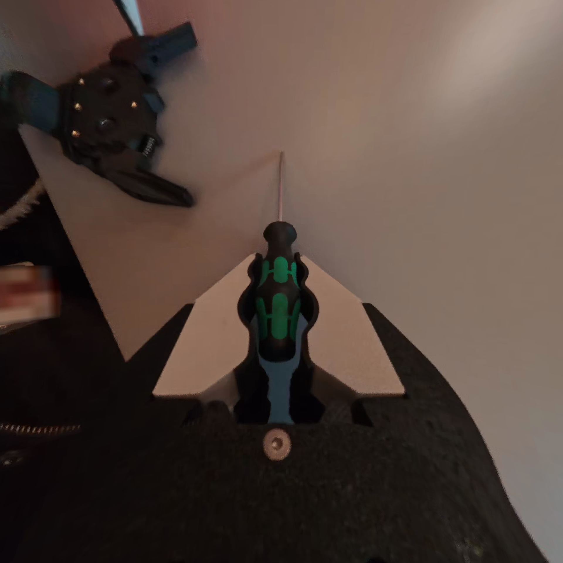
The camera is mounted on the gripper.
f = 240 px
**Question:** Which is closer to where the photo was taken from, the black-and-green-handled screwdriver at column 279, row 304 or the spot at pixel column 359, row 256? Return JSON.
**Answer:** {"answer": "black-and-green-handled screwdriver at column 279, row 304"}

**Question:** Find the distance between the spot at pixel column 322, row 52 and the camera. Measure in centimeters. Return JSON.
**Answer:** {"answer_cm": 18.2}

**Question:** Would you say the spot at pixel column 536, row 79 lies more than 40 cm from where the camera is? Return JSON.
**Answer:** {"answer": false}

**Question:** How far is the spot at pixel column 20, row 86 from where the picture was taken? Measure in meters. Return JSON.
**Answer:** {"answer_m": 0.146}

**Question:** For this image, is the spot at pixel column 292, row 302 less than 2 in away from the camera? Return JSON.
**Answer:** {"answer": false}

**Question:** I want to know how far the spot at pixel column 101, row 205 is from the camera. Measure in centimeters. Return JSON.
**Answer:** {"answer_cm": 16.9}

